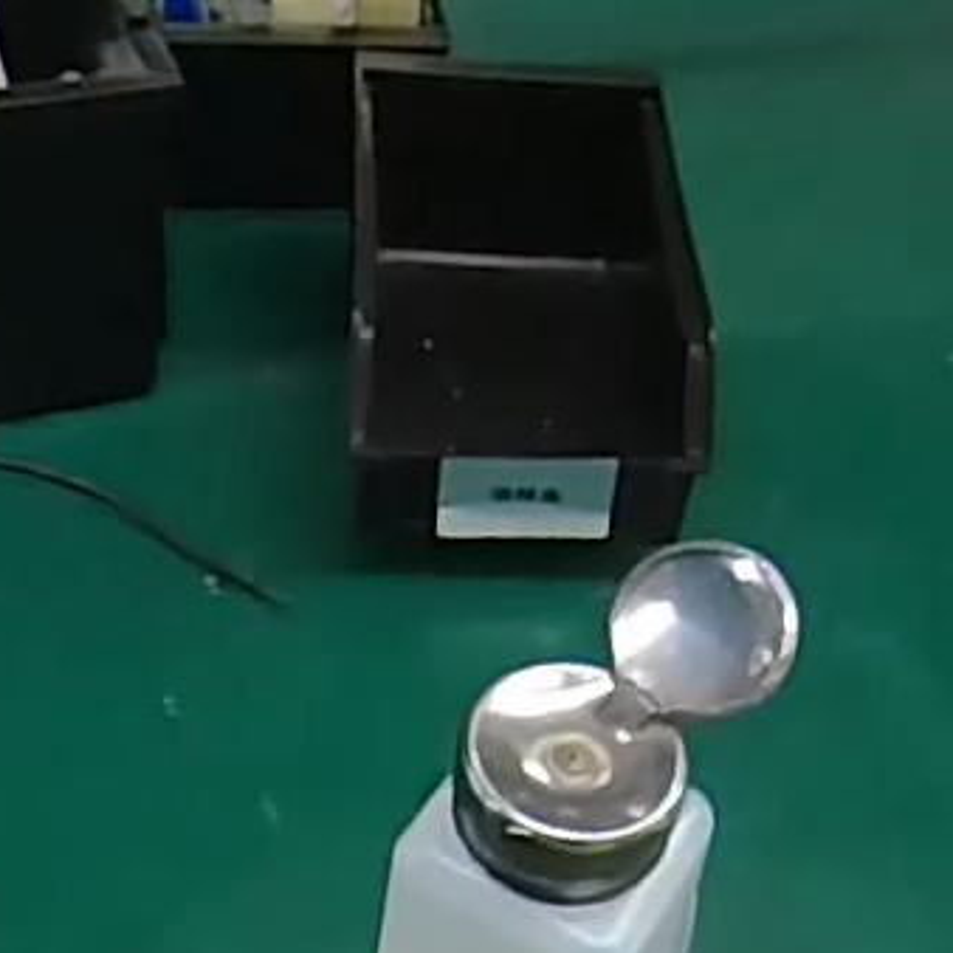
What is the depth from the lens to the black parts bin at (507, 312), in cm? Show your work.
Edges: (530, 68), (530, 570)
True size across the view ≈ 15.9 cm
Size in pixels = 570 - 68 = 502 px
Focal length ≈ 1640 px
Depth = focal length * true size / size in pixels = 1640 * 15.9 / 502 = 51.9 cm
